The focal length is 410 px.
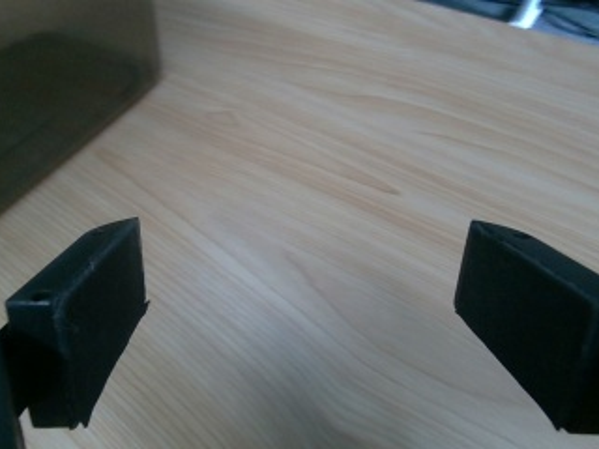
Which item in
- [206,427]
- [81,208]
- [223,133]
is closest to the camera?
[206,427]

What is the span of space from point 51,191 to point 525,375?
0.645 feet

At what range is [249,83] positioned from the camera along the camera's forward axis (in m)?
0.243

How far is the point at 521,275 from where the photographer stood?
3.24 inches

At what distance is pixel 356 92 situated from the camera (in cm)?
24.1

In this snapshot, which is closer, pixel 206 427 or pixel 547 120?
pixel 206 427

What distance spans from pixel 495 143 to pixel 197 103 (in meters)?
0.161

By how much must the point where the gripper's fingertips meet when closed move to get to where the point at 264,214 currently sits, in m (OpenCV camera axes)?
(-0.014, -0.011, 0.070)

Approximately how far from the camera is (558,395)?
0.075m

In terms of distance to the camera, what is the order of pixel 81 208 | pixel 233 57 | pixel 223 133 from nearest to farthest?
1. pixel 81 208
2. pixel 223 133
3. pixel 233 57

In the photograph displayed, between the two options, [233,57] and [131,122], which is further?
[233,57]

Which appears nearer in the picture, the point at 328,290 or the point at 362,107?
the point at 328,290

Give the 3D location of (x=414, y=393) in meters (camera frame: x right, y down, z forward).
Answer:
(0.038, 0.057, 0.141)

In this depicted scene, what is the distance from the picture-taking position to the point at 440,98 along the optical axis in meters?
0.241

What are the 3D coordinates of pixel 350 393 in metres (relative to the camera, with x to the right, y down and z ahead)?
(0.017, 0.057, 0.139)

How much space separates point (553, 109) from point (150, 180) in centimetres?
22.1

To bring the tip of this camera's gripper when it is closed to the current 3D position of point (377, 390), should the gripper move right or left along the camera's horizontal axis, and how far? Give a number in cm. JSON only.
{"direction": "right", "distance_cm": 2.8}

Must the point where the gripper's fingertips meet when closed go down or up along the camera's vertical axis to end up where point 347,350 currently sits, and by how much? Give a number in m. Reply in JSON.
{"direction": "down", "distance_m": 0.039}

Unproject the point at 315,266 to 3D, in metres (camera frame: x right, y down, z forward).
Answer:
(0.006, 0.017, 0.168)

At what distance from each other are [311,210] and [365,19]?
18.3cm

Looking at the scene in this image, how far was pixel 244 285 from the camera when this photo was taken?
0.161 meters

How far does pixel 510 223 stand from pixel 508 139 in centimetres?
5.7

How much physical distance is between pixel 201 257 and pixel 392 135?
4.72 inches

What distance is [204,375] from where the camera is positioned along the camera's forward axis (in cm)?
13.9

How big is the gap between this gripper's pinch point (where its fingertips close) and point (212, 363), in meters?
0.059

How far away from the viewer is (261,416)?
0.132 m

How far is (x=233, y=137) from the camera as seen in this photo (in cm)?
21.3
